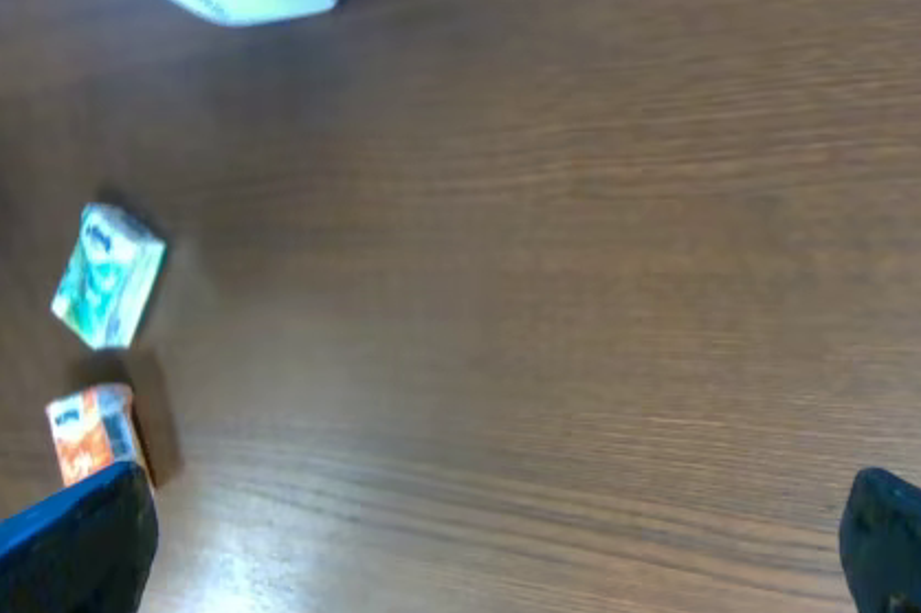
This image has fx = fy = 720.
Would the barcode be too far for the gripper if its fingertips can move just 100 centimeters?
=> No
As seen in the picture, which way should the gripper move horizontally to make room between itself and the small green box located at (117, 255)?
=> Right
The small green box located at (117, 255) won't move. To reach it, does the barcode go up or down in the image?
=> Up
